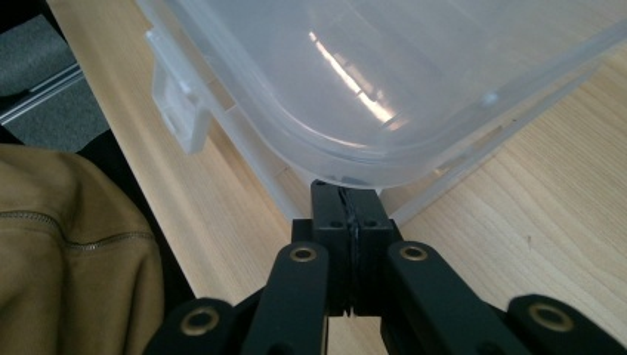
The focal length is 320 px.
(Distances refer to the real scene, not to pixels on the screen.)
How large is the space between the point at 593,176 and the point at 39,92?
1622 mm

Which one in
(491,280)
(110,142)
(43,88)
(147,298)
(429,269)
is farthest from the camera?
(43,88)

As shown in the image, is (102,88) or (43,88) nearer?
(102,88)

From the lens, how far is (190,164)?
284 mm

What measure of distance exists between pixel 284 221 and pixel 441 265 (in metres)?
0.194

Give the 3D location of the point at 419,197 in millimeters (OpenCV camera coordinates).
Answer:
(81, 15, 247)

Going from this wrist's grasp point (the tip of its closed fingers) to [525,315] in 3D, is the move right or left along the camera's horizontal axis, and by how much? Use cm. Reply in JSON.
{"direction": "right", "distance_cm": 2.7}

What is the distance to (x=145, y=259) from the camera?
30.1 centimetres

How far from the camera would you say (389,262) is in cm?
7.0

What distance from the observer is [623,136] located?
0.244 metres

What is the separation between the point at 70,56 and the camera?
50.09 inches

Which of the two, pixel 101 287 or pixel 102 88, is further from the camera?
pixel 102 88

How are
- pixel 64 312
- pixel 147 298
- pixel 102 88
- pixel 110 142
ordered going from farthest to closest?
pixel 110 142 > pixel 102 88 > pixel 147 298 > pixel 64 312

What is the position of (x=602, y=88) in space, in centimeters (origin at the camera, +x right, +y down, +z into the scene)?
(23.5, -7.3, 25.9)

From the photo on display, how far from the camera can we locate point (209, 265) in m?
0.249

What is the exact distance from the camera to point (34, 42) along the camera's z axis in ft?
4.347

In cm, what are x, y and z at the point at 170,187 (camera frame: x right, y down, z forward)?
(-12.4, 0.8, 27.9)

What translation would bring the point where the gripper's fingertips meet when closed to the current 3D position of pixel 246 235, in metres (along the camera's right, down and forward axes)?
(-0.062, 0.040, 0.142)

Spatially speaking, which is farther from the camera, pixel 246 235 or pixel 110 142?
pixel 110 142

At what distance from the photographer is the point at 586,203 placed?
0.230m

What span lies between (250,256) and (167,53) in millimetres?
152

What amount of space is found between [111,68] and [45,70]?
4.232 feet

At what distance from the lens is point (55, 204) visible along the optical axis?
27.1 cm

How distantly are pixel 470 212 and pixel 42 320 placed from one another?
0.312 m

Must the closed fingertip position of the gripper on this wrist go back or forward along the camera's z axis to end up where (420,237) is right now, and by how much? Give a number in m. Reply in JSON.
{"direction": "forward", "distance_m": 0.124}

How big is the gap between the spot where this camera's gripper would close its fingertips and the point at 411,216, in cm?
14.7

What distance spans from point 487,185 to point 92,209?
0.360 m
